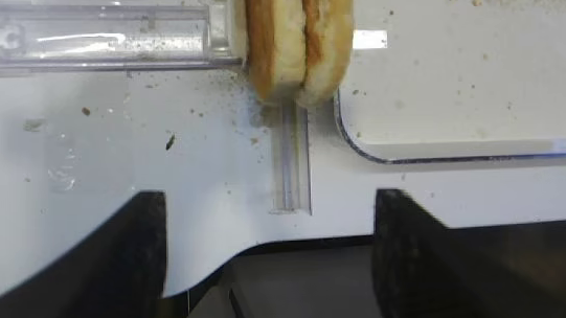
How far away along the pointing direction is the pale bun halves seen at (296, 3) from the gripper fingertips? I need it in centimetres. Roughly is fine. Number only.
12

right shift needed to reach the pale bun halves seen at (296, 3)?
yes

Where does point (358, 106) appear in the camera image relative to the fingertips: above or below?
above

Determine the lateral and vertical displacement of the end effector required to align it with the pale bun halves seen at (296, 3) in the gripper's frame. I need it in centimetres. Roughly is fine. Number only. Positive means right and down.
[1, -3]

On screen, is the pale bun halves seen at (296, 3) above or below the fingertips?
above

